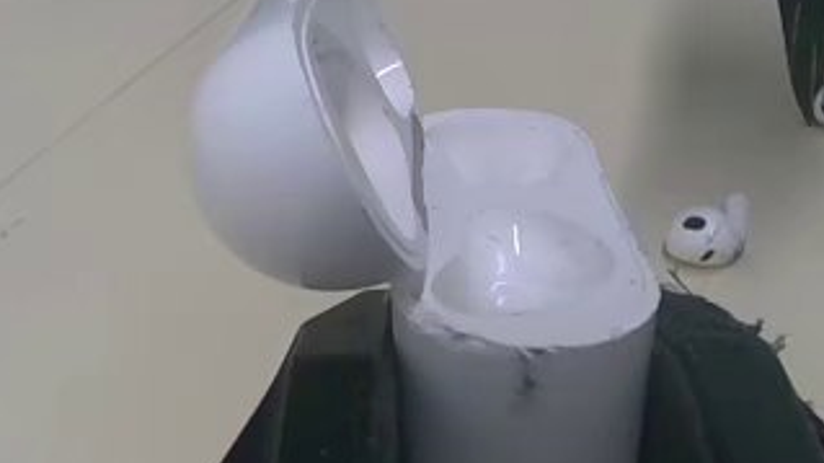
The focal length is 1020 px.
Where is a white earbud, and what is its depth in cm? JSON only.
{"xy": [709, 236], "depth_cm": 26.8}
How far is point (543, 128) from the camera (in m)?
0.101
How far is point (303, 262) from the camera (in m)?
0.079
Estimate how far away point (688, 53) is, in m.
0.366
